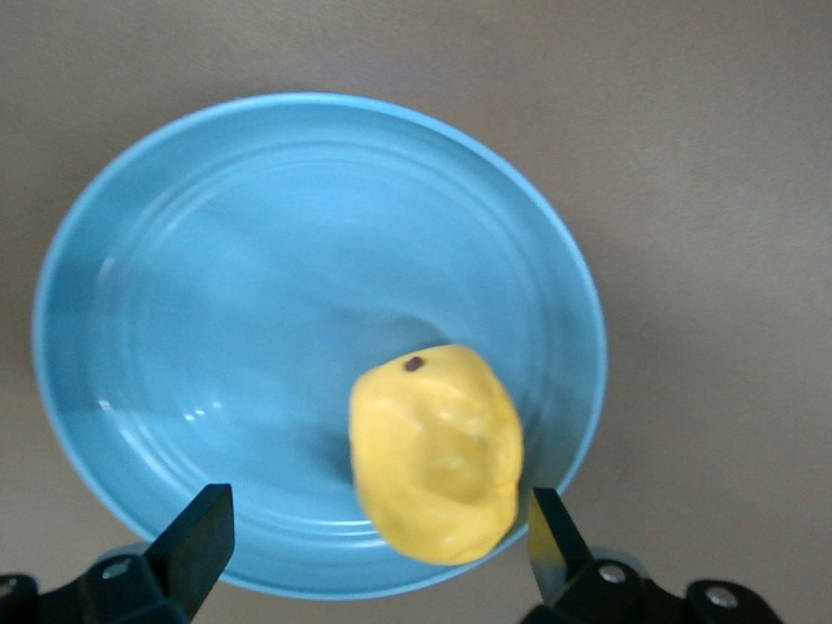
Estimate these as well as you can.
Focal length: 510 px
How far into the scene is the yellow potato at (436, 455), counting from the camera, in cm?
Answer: 16.3 centimetres.
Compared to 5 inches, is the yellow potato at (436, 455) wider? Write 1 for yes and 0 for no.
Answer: 0
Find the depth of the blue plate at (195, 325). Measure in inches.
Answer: 7.3 inches.
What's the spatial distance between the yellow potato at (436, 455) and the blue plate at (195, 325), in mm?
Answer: 99 millimetres.
